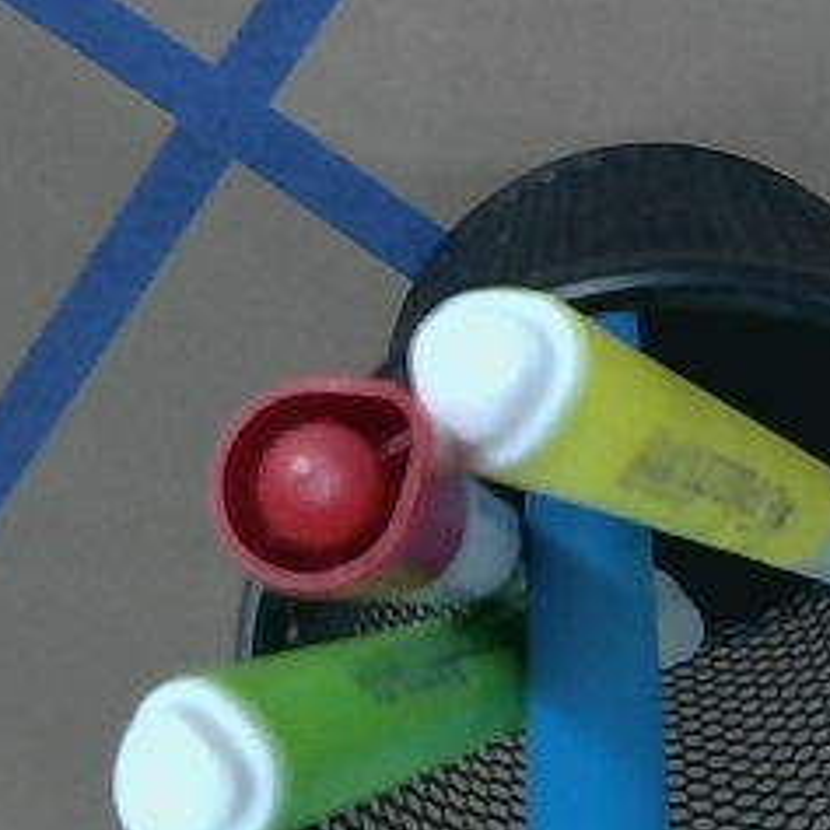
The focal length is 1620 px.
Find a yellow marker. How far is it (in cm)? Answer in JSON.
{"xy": [555, 407], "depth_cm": 12.1}
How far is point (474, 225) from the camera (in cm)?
23.6
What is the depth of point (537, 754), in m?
0.153
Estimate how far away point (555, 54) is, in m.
0.238
